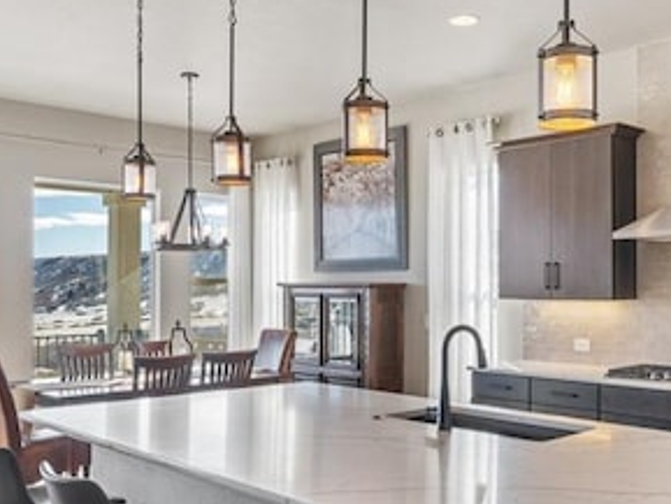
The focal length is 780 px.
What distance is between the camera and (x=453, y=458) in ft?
7.16

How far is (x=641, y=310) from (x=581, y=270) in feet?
1.58

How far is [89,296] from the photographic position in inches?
287

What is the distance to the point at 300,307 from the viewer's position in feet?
22.6

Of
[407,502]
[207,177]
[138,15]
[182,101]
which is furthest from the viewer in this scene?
[207,177]

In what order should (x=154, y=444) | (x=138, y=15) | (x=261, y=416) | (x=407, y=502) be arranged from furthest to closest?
(x=138, y=15), (x=261, y=416), (x=154, y=444), (x=407, y=502)

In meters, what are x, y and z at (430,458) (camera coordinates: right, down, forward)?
(0.28, 0.60, 2.19)

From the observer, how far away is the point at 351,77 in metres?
5.89

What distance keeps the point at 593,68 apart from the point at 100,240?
19.7 ft

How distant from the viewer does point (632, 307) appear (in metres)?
4.89

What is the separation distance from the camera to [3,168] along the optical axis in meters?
6.75

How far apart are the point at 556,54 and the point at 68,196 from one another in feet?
19.3

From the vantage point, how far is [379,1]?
4.33m

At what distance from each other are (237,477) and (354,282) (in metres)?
4.84

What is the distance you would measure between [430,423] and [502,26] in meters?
2.79

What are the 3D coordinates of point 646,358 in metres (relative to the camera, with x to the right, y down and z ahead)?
(2.00, 0.69, 4.80)

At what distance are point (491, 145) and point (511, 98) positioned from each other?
389 millimetres

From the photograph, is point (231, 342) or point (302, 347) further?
point (231, 342)

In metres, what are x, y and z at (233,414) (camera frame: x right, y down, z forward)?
(-0.39, 0.63, 3.02)

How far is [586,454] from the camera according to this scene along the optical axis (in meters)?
2.20

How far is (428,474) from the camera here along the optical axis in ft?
6.58

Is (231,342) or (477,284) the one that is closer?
(477,284)

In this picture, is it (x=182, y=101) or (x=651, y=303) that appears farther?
(x=182, y=101)
